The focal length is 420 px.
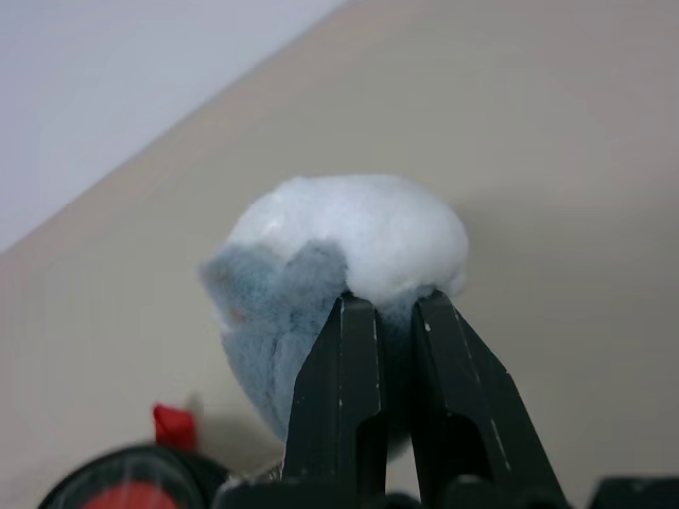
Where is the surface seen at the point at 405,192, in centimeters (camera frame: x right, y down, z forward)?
(1.7, -1.5, 9.9)

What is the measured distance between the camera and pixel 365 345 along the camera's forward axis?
0.232 ft

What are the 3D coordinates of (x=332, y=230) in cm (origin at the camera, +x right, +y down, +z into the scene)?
(0.0, -0.5, 9.3)

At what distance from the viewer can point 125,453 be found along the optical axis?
0.607 feet

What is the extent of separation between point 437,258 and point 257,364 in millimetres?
47

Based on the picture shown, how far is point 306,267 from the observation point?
0.091 m

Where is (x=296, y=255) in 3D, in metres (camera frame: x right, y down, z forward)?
(-0.008, 0.000, 0.094)

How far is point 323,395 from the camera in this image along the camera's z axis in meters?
0.063

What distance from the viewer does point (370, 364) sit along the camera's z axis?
6.7 centimetres

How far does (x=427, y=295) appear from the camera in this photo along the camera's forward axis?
8.5cm

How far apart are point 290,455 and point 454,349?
3.1cm

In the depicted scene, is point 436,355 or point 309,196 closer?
point 436,355

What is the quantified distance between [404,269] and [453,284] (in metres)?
0.014

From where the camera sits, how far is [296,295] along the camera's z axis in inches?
3.56

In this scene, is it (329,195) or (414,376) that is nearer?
(414,376)

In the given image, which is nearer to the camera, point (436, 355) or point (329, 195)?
point (436, 355)

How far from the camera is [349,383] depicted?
6.4 cm

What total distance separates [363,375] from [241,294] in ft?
0.139

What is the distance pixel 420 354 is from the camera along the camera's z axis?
73 mm

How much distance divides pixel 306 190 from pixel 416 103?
7.41 inches
